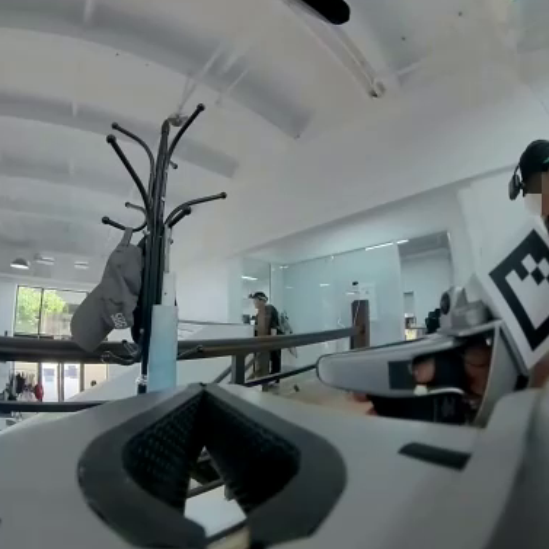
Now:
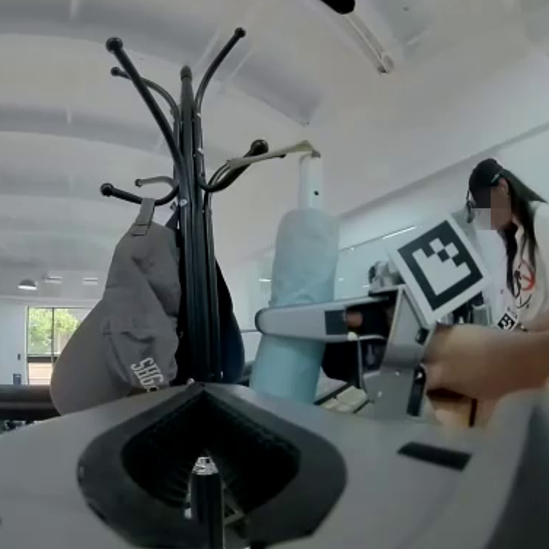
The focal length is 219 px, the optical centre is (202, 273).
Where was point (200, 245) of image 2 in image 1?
[154, 264]
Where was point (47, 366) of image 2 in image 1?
hidden
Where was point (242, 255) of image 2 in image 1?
[226, 254]
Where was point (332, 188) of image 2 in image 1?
[317, 198]
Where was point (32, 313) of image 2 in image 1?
[22, 292]
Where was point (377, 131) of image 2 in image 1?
[360, 153]
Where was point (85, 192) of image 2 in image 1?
[84, 181]
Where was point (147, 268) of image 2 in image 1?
[123, 271]
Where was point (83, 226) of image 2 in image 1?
[79, 212]
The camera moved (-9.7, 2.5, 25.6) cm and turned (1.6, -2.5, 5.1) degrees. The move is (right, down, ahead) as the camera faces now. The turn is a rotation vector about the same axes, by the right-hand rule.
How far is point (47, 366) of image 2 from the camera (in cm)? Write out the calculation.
In image 1: hidden, so can't triangulate
Depth by eye ≈ 505.4 cm
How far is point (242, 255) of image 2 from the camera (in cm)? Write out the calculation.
In image 1: (226, 254)
Lens distortion: small
Without the rotation = (226, 254) rotated by (-1.6, 2.5, -5.1) degrees = (234, 258)
Parallax in x = 234 - 242 = -8 px, too small to triangulate
Depth by eye ≈ 377.2 cm
